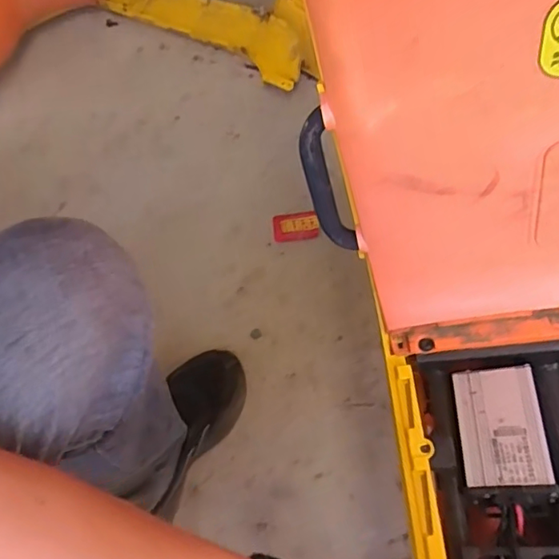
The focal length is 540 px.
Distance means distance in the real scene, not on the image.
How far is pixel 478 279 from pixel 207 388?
366mm

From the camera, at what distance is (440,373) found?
0.505 metres

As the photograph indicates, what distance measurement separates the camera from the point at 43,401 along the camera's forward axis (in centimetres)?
25.7

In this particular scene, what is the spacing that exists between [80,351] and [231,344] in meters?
0.492

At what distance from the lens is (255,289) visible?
79.2cm

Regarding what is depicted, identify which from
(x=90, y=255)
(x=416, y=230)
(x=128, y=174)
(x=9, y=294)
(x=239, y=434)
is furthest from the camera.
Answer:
(x=128, y=174)

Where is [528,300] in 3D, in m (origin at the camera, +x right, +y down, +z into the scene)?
(0.213, 0.018, 0.461)

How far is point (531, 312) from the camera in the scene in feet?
1.526

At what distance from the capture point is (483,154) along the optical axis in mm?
365

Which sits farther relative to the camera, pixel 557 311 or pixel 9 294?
pixel 557 311

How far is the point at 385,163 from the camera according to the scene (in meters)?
0.394

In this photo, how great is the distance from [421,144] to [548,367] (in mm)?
252

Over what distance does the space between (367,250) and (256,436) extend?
342mm

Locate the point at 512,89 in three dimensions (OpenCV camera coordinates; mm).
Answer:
(141, -115, 326)

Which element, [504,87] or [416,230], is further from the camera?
[416,230]

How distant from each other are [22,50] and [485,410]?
1065 mm

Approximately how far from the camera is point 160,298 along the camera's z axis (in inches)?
30.92

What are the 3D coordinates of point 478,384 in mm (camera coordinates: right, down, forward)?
(178, 93, 482)

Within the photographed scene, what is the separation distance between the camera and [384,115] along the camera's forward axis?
0.362m

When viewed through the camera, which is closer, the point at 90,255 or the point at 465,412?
the point at 90,255

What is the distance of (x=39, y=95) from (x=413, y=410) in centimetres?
89.6

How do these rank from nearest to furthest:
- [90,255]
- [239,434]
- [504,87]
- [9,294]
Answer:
1. [9,294]
2. [90,255]
3. [504,87]
4. [239,434]

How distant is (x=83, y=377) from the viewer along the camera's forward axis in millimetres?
270
